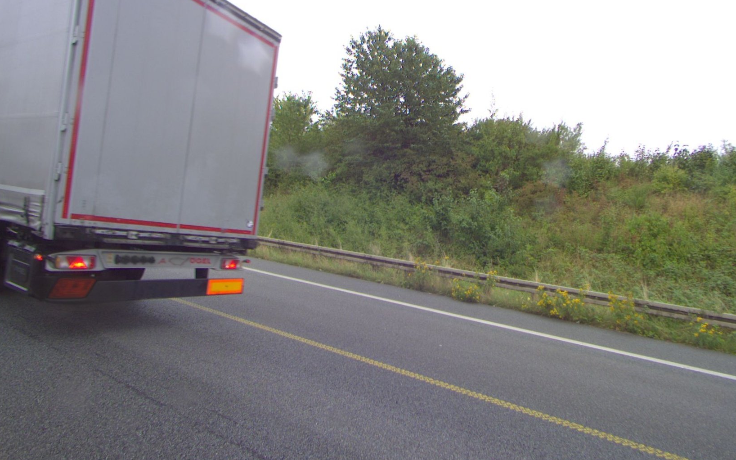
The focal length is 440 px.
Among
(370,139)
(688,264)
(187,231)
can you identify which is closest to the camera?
(187,231)

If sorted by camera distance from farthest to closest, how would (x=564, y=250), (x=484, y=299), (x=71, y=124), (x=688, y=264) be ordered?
(x=564, y=250)
(x=688, y=264)
(x=484, y=299)
(x=71, y=124)

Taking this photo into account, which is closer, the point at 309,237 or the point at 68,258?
the point at 68,258

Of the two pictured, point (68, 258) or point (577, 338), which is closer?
point (68, 258)

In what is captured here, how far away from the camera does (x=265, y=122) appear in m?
5.93

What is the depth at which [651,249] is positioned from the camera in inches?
574

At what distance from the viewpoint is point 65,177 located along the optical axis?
4186 millimetres

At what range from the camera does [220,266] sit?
5742mm

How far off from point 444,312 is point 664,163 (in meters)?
16.0

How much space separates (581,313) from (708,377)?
162 inches

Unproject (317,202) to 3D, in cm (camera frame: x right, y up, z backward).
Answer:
(-247, 131, -2232)

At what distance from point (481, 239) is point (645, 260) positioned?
224 inches

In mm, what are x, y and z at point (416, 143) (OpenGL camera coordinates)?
(2541, 4297, -23037)

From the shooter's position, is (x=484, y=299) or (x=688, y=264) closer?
(x=484, y=299)

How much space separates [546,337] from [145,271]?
22.1 ft

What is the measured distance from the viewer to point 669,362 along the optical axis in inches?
287

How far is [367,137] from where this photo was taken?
23.1 metres

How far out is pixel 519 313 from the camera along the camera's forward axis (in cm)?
1065

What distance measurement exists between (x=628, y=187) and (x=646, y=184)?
910 millimetres

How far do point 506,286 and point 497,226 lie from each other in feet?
18.4

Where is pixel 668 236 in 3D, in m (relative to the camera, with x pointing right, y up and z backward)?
(10.17, -0.20, -14.63)

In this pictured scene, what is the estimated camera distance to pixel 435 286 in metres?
12.9

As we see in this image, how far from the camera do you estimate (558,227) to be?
57.5ft
